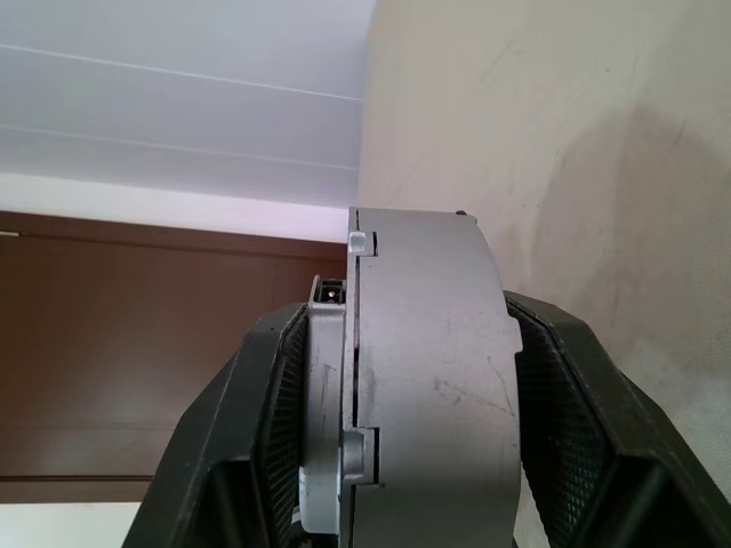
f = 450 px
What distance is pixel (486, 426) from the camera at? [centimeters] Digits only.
6.8
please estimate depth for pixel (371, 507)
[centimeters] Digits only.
6.7
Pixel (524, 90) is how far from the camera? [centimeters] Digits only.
22.5
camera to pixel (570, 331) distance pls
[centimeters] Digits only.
7.5
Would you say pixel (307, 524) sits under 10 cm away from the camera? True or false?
true
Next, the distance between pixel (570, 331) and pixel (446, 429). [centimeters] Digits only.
2.7
